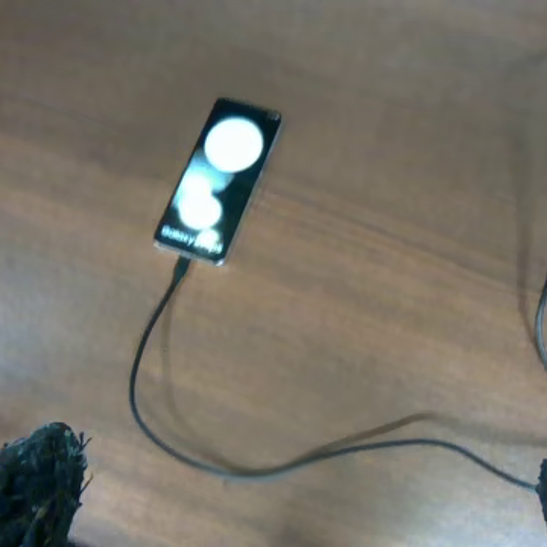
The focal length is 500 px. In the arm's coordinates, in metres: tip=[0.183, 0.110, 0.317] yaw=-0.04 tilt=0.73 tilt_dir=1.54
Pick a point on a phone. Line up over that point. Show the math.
Phone: at (236, 142)
Going straight down, the gripper lands at: (319, 431)
Gap right in the picture ≈ -0.084 m
Gap up in the picture ≈ 0.268 m
Picture right, in the arm's axes = (cos(yaw), sin(yaw)) = (cos(-0.04), sin(-0.04)) = (0.999, -0.040)
Picture up, in the arm's axes = (-sin(yaw), cos(yaw)) = (0.040, 0.999)
Move = gap right × picture right + gap up × picture up = -0.084 × (0.999, -0.040) + 0.268 × (0.040, 0.999) = (-0.073, 0.271) m
New position = tip + move = (0.183, 0.110) + (-0.073, 0.271) = (0.110, 0.381) m
Length of the move = √((-0.073)² + 0.271²) = 0.281 m
Lined up before moving (within 0.02 m)? 0.281 ≥ 0.02, so no
